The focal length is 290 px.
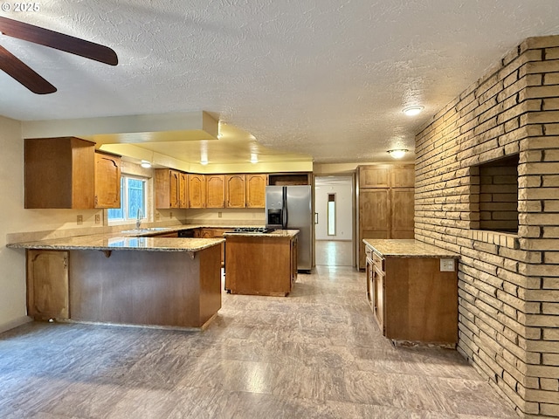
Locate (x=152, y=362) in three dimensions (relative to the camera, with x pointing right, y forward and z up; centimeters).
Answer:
(-105, 237, -127)

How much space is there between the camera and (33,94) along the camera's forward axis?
2430 mm

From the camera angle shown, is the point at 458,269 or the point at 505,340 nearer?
the point at 505,340

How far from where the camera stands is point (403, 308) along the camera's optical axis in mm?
2631

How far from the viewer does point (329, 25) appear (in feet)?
4.91

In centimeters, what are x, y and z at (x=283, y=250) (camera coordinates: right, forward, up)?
(6, 416, -60)

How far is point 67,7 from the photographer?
136 cm

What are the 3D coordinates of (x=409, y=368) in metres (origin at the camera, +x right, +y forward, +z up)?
(1.03, 2.27, -1.27)

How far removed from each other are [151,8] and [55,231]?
3296mm

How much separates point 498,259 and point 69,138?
13.7ft

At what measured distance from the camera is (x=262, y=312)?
354 centimetres

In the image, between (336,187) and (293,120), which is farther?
(336,187)

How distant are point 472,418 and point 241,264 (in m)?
3.09

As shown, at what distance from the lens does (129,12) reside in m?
1.40

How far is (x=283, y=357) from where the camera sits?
8.01 feet

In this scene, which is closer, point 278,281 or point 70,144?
point 70,144

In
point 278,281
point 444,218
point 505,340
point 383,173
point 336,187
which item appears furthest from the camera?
point 336,187

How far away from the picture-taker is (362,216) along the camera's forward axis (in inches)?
224

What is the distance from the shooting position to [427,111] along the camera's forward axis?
2.86 meters

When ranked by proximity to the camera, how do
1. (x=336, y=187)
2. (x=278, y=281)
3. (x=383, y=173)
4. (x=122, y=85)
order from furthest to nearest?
(x=336, y=187) > (x=383, y=173) > (x=278, y=281) > (x=122, y=85)

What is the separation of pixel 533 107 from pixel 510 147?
25 cm

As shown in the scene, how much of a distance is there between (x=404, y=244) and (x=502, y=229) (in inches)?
39.2

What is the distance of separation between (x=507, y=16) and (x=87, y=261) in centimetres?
407
